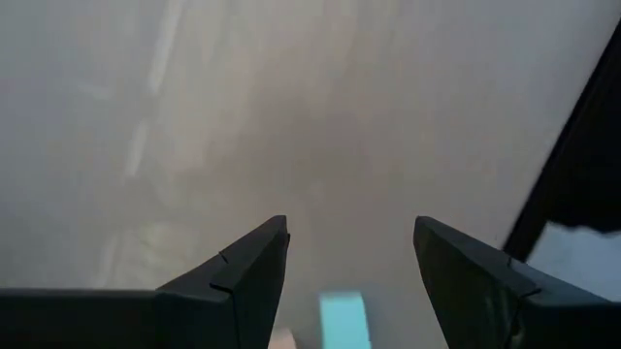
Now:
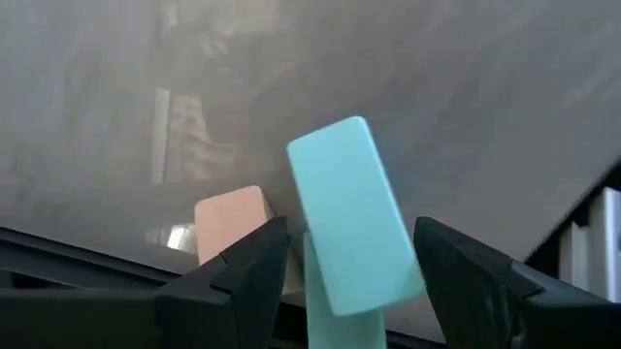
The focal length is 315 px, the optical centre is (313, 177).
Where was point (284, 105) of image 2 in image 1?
[308, 287]
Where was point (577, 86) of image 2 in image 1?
hidden
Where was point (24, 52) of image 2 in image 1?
[173, 265]
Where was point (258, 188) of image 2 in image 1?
[290, 333]
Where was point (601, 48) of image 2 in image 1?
hidden
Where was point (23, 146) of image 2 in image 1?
hidden
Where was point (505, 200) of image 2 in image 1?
[424, 331]
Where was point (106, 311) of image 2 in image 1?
on the gripper
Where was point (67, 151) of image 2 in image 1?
hidden
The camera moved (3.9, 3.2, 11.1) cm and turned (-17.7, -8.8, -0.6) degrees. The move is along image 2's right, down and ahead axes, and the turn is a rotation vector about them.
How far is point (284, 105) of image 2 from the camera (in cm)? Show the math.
Same point in image 1: (308, 287)
Lens distortion: small
With the camera's turn undone = (308, 287) rotated by (17.7, 8.8, 0.6) degrees = (355, 186)
Parallax in y = 186 - 105 = 81 px
Pixels from centre = 186 - 177 = 9 px
Depth = (focal length * move down - pixels from centre * move ahead) / parallax = (315 * 3.2 - 9 * 11.1) / 81 = (1008 - 99.9) / 81 = 908.1 / 81 = 11.2 cm
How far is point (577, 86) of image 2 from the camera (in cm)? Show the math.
Same point in image 1: hidden, so can't triangulate
Depth by eye ≈ 10.3 cm
